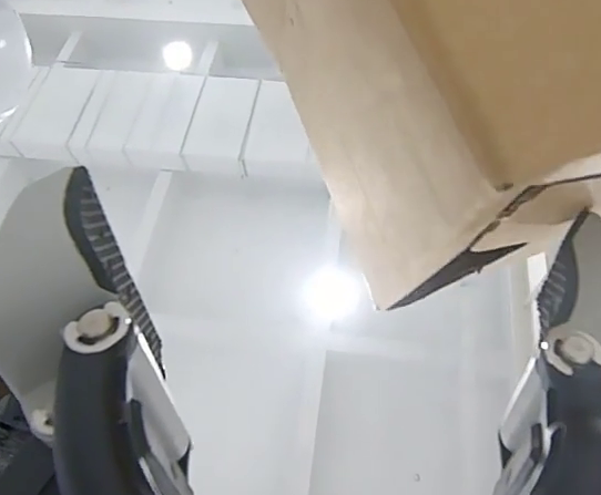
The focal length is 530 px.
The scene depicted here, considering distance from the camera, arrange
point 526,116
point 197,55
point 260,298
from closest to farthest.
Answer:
1. point 526,116
2. point 260,298
3. point 197,55

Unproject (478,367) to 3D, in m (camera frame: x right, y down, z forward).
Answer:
(1.601, 1.077, 4.758)

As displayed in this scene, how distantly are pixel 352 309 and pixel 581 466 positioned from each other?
524.1cm

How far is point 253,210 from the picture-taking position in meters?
5.611

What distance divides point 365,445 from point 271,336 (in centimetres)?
132.3

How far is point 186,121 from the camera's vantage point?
5.887m

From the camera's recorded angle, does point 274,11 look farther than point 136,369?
Yes

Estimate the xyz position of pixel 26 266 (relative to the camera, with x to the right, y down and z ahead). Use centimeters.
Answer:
(-4.5, 0.3, 8.9)

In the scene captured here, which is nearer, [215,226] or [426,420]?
[426,420]

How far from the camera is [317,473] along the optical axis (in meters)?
4.637

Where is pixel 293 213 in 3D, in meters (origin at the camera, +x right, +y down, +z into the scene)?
(-0.070, -0.362, 5.593)

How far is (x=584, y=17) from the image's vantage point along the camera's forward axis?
0.249ft

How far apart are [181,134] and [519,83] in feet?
19.859

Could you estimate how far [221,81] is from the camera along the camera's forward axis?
6.015 m

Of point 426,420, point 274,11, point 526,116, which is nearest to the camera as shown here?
point 526,116

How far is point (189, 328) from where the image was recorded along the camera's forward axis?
17.393ft

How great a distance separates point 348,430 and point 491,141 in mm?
4953

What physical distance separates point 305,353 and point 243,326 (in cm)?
66.4

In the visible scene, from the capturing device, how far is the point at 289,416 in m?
4.895

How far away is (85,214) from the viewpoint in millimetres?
99

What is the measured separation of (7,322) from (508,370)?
503.3cm

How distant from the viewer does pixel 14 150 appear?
593.1 cm

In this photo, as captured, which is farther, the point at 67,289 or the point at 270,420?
the point at 270,420
